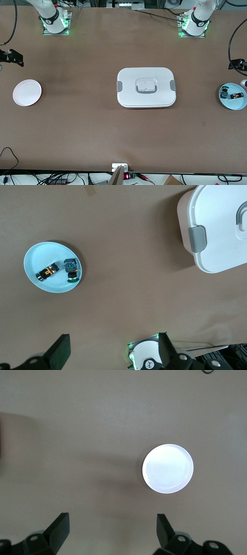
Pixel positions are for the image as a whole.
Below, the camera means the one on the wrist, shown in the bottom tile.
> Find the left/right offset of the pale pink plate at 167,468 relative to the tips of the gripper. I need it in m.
0.175 metres to the right to line up with the pale pink plate at 167,468.
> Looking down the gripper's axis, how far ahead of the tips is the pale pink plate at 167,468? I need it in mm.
Around 391 millimetres forward.
